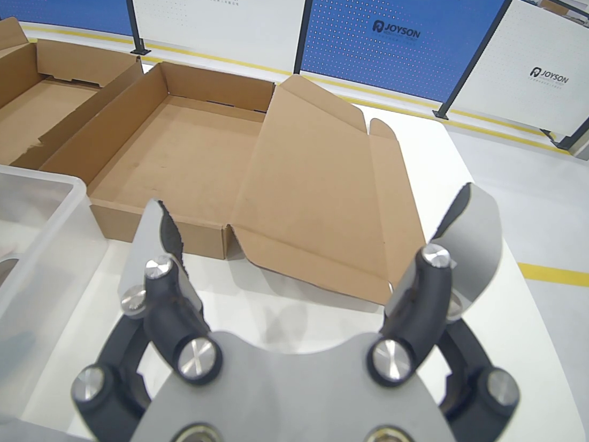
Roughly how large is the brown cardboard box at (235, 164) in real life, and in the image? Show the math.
Actual size ≈ 48.1 cm
Opposite edges: (82, 127), (415, 208)
Apparent size = √((415 - 82)² + (208 - 127)²) = 343 px
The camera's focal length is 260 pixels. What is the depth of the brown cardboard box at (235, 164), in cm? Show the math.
Depth = focal length × actual size / apparent size = 260 × 48.1 / 343 = 36.5 cm
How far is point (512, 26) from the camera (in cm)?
185.7
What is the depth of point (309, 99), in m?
0.48
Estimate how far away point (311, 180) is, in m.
0.35
